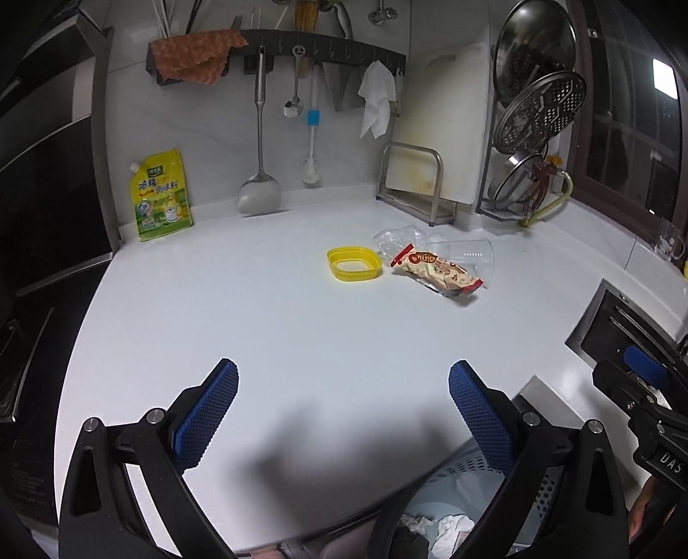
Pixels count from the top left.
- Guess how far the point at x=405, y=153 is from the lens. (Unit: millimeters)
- Roughly 574 mm from the viewpoint.
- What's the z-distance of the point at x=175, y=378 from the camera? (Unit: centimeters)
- Somewhere near 19.7 cm.
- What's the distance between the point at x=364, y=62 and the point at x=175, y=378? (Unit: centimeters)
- Best guess: 67.9 cm.
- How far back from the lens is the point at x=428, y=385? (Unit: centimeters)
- Its depth is about 21.5 cm.
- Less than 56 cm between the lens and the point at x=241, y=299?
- yes
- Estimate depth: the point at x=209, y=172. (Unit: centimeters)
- Its depth is about 48.1 cm.
